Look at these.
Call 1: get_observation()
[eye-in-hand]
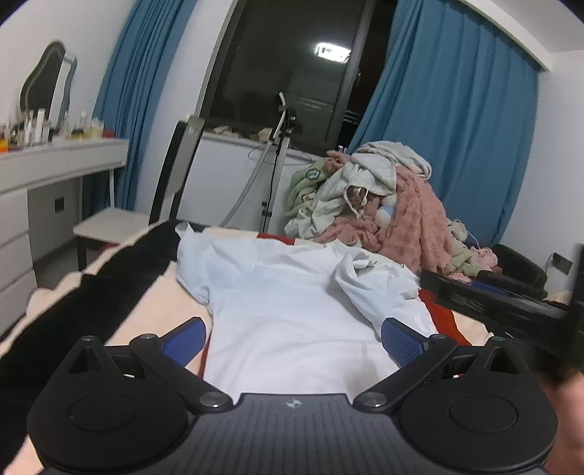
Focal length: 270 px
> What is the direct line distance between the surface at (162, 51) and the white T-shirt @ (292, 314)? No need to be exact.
1.79 meters
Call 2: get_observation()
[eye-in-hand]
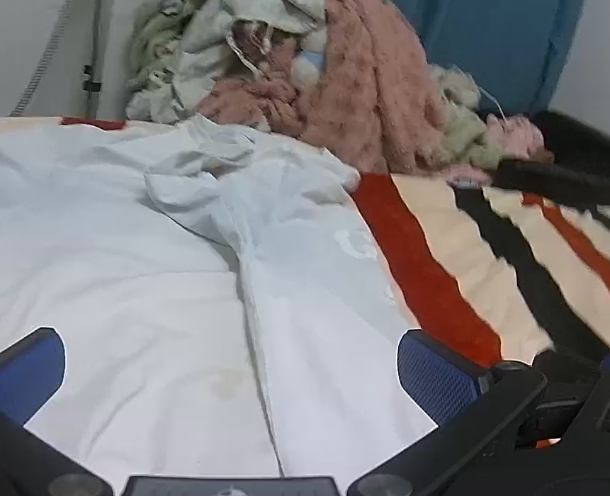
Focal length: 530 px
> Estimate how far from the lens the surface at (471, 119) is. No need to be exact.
1.47 meters
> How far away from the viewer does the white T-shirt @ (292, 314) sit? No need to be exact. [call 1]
0.42 meters
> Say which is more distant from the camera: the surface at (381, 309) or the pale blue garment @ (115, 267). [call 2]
the surface at (381, 309)
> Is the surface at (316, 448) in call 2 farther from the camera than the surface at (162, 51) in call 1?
no
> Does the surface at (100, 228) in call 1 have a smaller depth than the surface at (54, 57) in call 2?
yes
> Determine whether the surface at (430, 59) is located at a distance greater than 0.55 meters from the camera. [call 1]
yes
